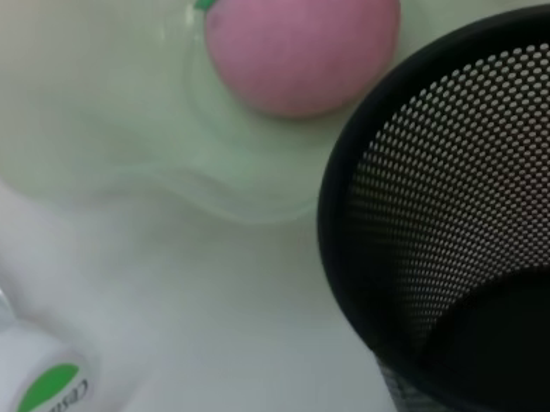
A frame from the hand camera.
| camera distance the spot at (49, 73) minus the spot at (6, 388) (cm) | 8.1 |
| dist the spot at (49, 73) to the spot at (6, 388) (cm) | 12.2 |
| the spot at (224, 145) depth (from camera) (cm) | 29.9 |
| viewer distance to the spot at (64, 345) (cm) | 22.8 |
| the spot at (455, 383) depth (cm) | 22.4 |
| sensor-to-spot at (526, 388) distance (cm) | 21.7 |
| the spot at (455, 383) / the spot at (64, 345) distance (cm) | 10.3 |
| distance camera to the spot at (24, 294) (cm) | 29.0 |
